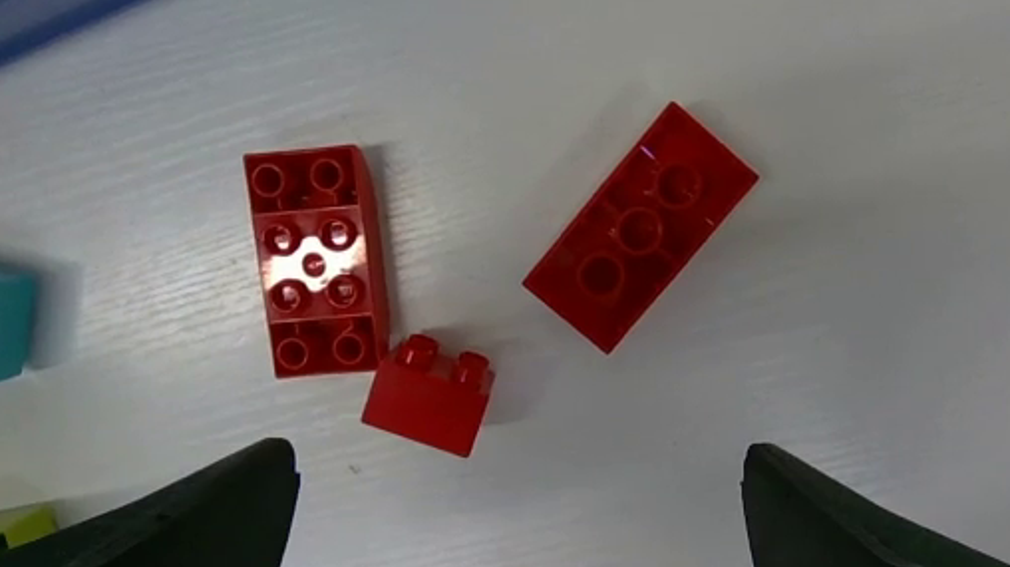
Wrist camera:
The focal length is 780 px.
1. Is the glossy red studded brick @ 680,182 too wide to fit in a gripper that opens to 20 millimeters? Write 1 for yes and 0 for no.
1
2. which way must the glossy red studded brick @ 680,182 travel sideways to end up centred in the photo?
left
